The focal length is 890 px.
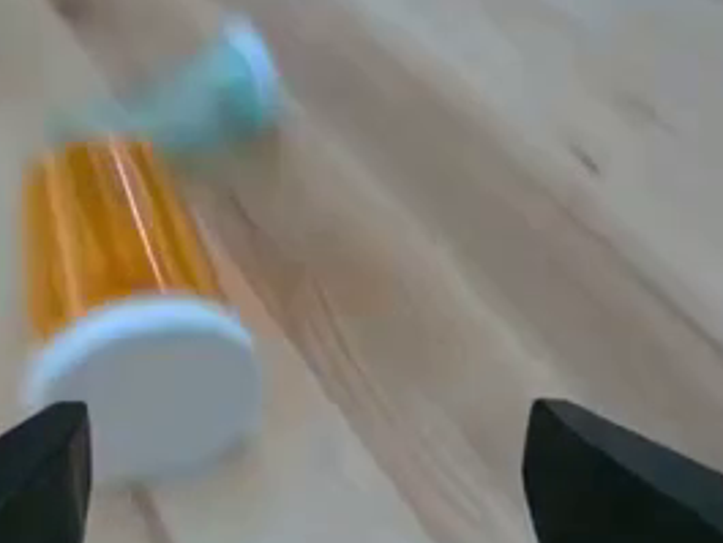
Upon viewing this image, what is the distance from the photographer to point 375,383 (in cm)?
20.0

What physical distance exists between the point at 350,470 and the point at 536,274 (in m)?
0.070

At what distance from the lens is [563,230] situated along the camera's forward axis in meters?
0.230

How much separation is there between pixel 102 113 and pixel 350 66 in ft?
0.256

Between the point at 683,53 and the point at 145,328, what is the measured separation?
0.197 metres

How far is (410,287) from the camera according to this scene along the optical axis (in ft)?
0.716

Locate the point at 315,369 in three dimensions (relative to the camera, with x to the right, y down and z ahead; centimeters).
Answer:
(-1.1, 2.3, 20.2)

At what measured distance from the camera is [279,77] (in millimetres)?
273

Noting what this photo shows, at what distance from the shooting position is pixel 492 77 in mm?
271

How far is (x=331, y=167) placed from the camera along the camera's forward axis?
9.69 inches

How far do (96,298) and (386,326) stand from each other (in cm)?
7.6

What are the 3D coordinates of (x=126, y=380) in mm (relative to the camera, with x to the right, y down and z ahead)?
(-43, 20, 156)

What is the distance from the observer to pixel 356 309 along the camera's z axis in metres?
0.214

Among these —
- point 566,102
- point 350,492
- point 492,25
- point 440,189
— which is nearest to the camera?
point 350,492

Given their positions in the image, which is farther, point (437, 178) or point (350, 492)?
point (437, 178)

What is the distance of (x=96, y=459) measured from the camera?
0.170 meters

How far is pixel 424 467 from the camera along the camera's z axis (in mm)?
187

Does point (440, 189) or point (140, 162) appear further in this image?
point (440, 189)

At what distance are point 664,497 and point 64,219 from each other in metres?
0.133

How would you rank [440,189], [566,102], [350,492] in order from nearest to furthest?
[350,492]
[440,189]
[566,102]

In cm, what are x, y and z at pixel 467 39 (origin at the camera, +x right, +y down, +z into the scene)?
(3.2, -7.2, 28.5)

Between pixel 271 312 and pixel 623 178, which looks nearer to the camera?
pixel 271 312

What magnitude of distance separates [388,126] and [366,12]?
0.058m
